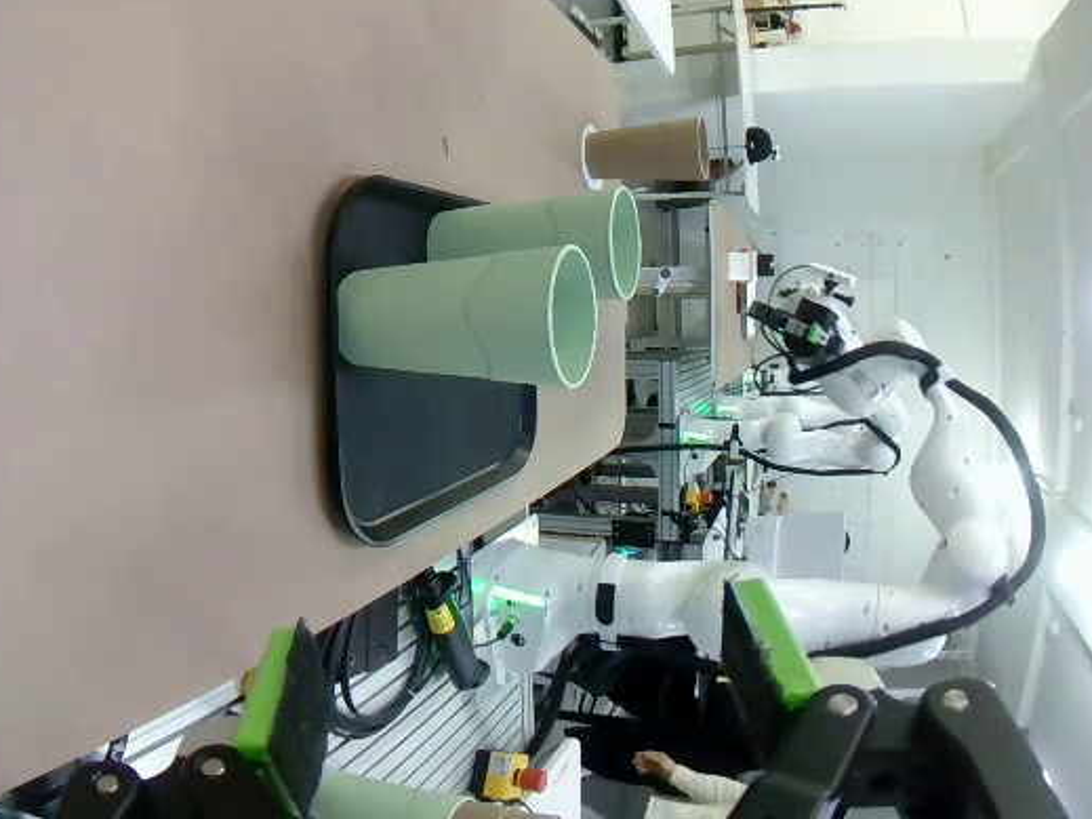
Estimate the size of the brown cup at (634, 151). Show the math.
Real span: about 16.4 cm
Edge pixels: (585, 153), (707, 149)
Span in pixels = sqrt((707 - 585)^2 + (153 - 149)^2) = 122 px
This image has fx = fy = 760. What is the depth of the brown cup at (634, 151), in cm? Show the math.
Depth = focal length * real span / span in pixels = 760 * 16.4 / 122 = 102.2 cm
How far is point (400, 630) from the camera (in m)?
0.83
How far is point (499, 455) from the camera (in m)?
0.77
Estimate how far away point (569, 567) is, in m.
0.99
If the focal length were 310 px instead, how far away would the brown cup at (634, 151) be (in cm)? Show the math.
Depth = focal length * real span / span in pixels = 310 * 16.4 / 122 = 41.7 cm
